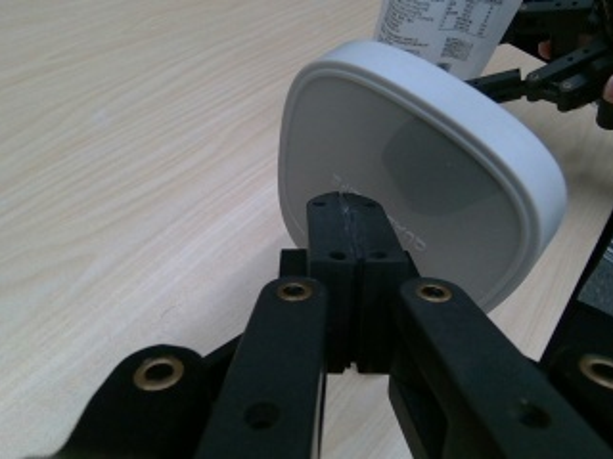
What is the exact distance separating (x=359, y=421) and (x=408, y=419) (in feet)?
0.511

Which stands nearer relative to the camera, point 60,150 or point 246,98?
point 60,150

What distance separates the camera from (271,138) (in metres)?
0.331

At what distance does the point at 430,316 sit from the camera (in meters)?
0.070

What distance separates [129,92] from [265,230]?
0.172m

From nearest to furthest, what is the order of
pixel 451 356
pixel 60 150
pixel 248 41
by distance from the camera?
pixel 451 356, pixel 60 150, pixel 248 41

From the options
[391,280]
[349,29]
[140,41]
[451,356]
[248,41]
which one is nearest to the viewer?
[451,356]

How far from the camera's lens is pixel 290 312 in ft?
0.234

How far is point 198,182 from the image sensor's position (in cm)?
29.4

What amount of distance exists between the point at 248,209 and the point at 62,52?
22.8 cm

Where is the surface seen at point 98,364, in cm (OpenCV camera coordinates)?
(-10.7, 7.0, 21.4)

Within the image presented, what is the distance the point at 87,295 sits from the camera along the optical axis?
9.23 inches

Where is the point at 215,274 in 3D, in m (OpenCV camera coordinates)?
(-0.055, 0.027, 0.254)

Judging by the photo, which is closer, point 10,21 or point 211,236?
point 211,236

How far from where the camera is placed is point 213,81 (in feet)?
1.191

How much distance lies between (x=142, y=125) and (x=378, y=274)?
287 mm

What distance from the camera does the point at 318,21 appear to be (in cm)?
45.0

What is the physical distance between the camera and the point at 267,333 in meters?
0.066

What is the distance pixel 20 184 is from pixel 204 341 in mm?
164

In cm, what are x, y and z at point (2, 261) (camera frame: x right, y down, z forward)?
(-17.4, 1.8, 23.9)

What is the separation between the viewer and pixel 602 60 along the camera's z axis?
262mm

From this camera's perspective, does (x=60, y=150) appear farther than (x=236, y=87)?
No

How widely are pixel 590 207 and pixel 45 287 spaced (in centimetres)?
40.3
